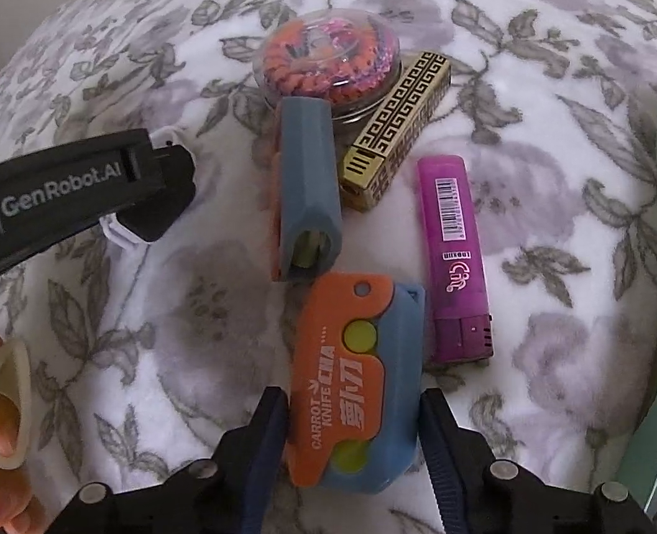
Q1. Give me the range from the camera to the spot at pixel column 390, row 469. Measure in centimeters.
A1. 10.3 cm.

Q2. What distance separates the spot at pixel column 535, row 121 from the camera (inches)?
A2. 6.0 in.

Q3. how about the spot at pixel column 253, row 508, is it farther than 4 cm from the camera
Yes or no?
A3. Yes.

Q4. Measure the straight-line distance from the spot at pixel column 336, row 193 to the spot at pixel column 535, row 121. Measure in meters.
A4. 0.108 m.

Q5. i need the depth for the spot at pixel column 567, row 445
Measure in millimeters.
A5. 105 mm.

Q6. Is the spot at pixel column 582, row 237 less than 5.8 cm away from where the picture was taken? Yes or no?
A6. No.

